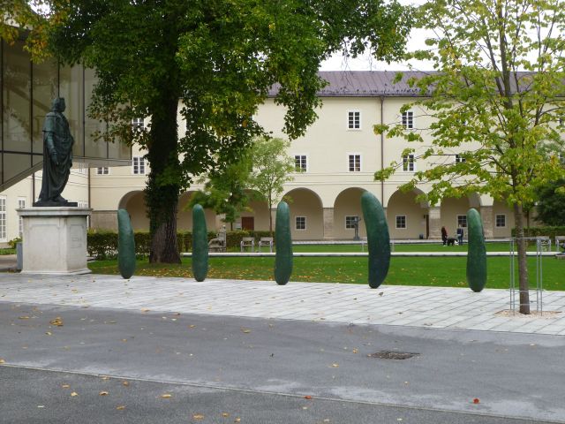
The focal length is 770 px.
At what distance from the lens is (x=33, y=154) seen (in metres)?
28.2

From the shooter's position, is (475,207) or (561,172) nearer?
(561,172)

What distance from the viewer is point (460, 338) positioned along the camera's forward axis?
899cm

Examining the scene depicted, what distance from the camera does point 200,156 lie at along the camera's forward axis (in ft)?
66.9

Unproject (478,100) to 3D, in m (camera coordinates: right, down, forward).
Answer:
(2.71, -1.54, 10.58)

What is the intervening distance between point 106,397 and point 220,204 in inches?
1376

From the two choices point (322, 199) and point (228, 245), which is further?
point (322, 199)

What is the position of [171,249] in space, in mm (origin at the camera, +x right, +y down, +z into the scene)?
(-3092, 1047, 21422)

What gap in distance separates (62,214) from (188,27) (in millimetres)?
5465

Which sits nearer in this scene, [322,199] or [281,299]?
[281,299]

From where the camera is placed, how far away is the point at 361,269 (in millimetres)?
21047

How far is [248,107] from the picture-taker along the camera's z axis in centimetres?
1809

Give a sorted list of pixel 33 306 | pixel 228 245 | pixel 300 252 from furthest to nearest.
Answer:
pixel 228 245 → pixel 300 252 → pixel 33 306

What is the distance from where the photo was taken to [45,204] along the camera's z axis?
18.1m

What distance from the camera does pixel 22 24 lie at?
18.2m

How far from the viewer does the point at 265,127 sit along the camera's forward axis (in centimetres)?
4950

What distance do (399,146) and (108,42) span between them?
34.5 metres

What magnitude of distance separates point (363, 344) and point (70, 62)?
1555cm

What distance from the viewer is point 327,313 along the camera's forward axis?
11.4 m

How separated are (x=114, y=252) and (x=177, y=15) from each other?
1126cm

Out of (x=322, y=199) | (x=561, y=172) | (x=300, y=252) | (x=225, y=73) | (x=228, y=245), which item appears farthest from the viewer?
(x=322, y=199)

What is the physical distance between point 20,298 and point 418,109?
3814cm

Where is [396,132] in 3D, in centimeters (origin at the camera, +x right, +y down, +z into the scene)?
(170, -117, 1141)
